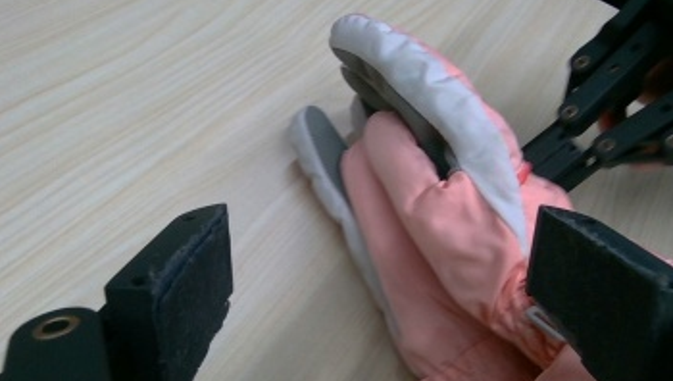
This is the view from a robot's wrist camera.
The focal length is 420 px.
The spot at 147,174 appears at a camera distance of 8.3 in.
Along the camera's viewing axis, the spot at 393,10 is 13.0 in out.
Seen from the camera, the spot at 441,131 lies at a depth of 6.9 in.
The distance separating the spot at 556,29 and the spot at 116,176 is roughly 14.2 in.
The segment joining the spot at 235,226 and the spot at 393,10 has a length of 8.8 in.
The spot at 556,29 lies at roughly 14.1 in from the camera.
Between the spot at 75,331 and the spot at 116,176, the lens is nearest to the spot at 75,331.
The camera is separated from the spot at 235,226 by 8.0 in.
